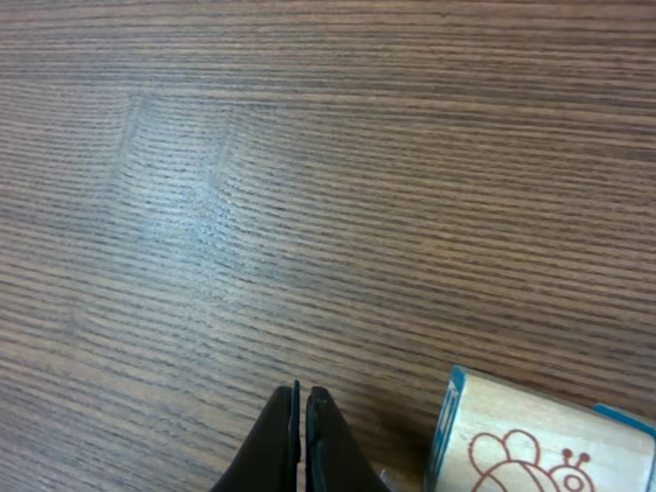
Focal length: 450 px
Q: Estimate depth: the drawn bee. [metres] Answer in a sentence.
A: The camera sees the drawn bee at a depth of 0.077 m.
Q: Left of the end effector or right of it, where's the drawn bee? Answer in a sentence.
A: Aligning the TCP with the drawn bee requires a shift to the right.
